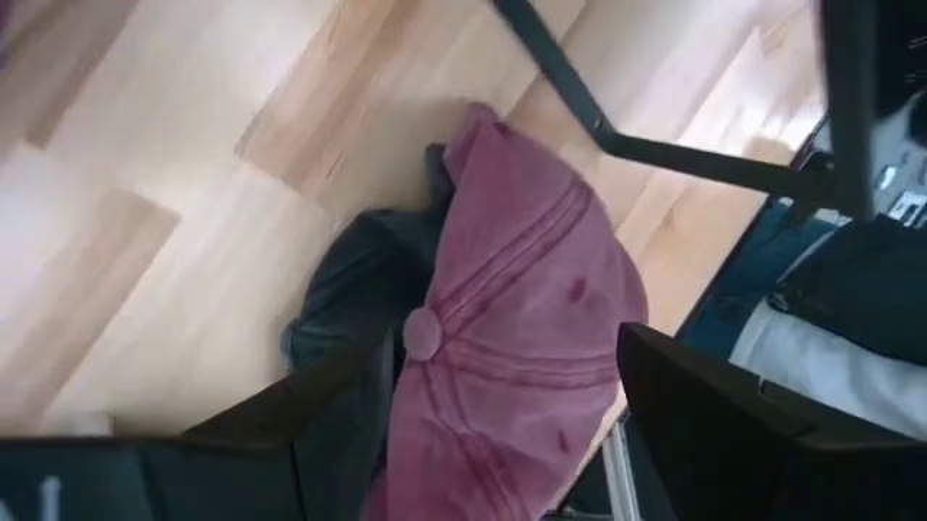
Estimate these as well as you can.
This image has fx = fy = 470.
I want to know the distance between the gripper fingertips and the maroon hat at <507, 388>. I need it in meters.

Distance is 0.053m.

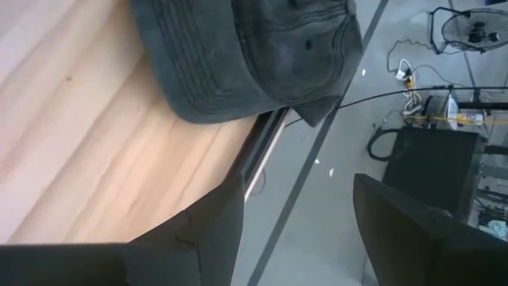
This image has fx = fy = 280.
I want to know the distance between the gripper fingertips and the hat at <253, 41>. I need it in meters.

Distance is 0.155m.

